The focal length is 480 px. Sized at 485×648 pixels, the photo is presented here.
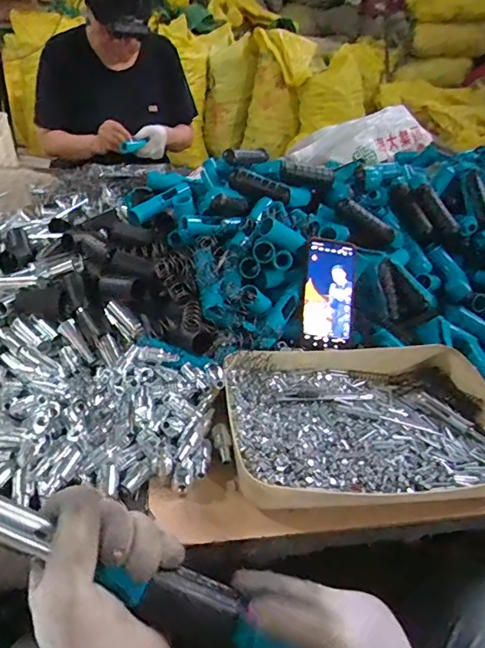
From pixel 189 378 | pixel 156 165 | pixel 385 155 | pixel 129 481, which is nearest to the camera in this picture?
pixel 129 481

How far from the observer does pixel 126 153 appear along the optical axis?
1.309 meters

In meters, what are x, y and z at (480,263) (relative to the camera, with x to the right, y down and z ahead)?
(0.400, -0.102, 0.801)

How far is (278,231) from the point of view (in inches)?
26.39

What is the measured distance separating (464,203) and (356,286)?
28.0 centimetres

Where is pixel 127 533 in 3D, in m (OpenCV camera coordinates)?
(-0.071, 0.129, 0.292)

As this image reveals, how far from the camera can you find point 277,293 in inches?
27.90

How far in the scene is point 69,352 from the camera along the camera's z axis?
0.640 meters

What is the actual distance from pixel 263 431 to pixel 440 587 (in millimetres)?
323

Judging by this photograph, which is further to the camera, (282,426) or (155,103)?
(155,103)

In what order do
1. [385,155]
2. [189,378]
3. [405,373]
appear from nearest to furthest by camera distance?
[189,378] < [405,373] < [385,155]

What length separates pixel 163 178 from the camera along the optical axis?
2.795 ft

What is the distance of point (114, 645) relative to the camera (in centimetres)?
26.2

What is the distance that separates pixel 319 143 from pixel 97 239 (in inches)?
43.35

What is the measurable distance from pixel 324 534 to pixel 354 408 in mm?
159

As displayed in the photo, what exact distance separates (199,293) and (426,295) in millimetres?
349

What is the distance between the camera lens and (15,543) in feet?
0.923

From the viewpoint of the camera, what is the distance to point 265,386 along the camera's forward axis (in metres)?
0.625

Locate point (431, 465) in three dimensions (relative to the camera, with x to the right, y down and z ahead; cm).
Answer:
(20.8, 15.5, 52.2)

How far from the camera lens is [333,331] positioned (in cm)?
68.2

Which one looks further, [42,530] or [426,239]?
[426,239]

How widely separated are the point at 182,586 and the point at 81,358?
15.97 inches

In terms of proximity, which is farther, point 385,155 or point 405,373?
point 385,155
